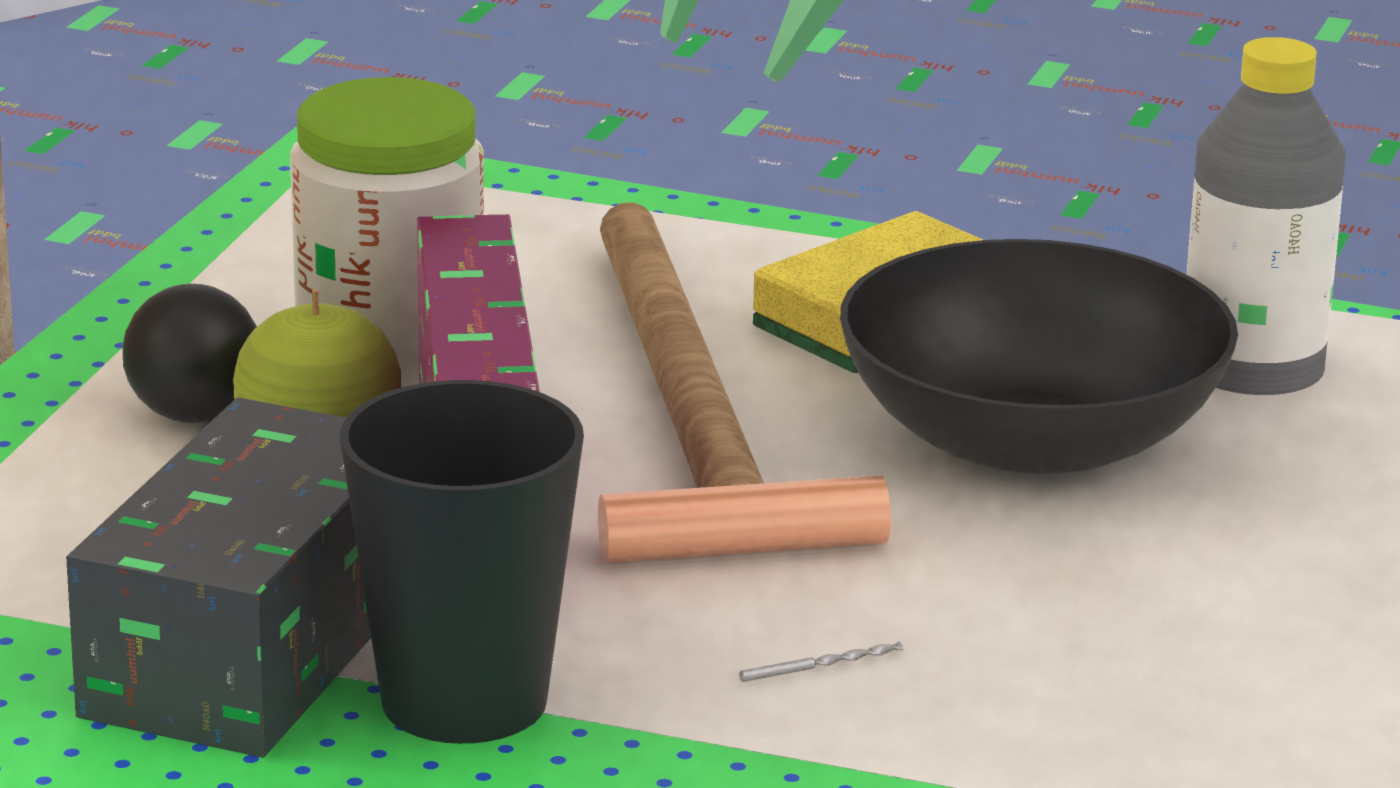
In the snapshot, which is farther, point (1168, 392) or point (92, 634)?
point (1168, 392)

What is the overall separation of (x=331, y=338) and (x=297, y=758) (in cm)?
22.8

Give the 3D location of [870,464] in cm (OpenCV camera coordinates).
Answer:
(6.9, 2.9, 160.8)

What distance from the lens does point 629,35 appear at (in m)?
4.521

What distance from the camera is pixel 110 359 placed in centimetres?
168.2

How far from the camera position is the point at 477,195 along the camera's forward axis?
1641 mm

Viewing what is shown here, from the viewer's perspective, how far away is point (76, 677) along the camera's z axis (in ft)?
4.629

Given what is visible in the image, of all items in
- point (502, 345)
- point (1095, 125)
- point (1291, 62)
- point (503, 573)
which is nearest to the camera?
point (503, 573)

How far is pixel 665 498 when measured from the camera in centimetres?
152.2

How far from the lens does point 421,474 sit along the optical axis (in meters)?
1.430

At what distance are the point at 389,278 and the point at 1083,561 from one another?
31.0 centimetres

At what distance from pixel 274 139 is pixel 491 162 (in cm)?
237.9

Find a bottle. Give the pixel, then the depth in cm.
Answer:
(1270, 219), 163.6 cm

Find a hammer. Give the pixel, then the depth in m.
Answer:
[712,440], 1.570 m

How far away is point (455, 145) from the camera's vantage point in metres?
1.621

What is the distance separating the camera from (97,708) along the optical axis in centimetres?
141.4

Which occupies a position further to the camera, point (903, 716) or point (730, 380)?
point (730, 380)

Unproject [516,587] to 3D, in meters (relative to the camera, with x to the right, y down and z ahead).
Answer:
(-0.064, 0.067, 1.379)

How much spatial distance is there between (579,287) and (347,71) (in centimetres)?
269.0
